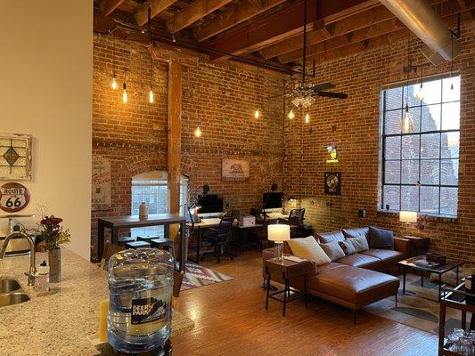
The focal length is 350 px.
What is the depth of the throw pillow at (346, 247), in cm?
585.9
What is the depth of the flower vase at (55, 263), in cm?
241.6
